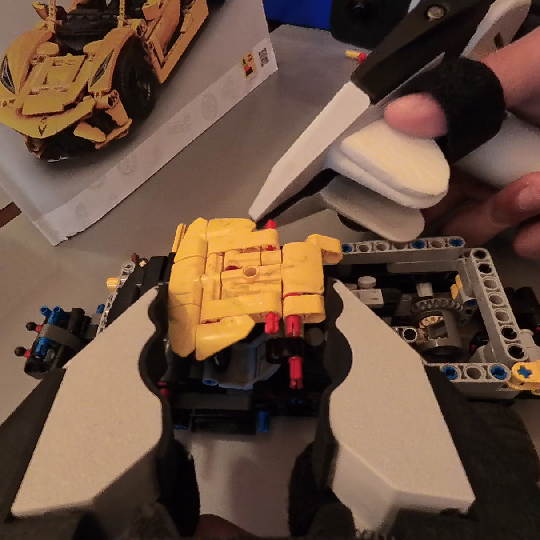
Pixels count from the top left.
I want to know how far the spot at pixel column 408, row 67 is from the spot at pixel column 307, row 294. (in centimetres) Reply in plain English. The spot at pixel column 408, row 67 and the spot at pixel column 307, row 294 sit about 9.8 cm from each other.
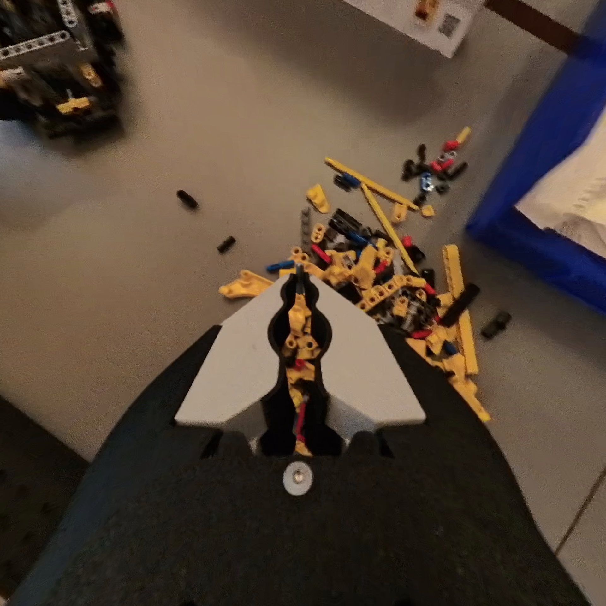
I want to know how far the blue bin at column 541, row 210 is from the spot at pixel column 550, row 388. (in centimetres) Reply in plain English. The blue bin at column 541, row 210 and the spot at pixel column 550, row 388 sit about 14.6 cm from each other.
